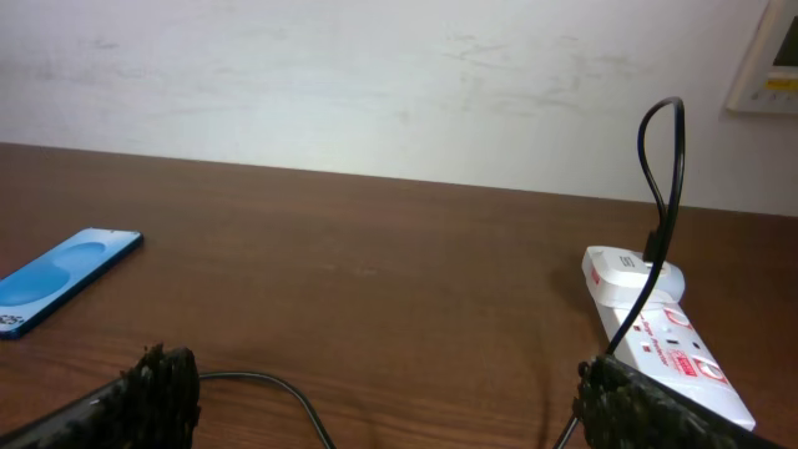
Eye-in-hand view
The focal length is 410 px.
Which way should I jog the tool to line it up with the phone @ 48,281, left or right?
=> Left.
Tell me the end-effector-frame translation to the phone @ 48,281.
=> Left 326 mm; down 133 mm; forward 243 mm.
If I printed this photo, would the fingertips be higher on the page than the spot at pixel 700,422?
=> Yes.
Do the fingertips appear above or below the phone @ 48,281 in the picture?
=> Below.
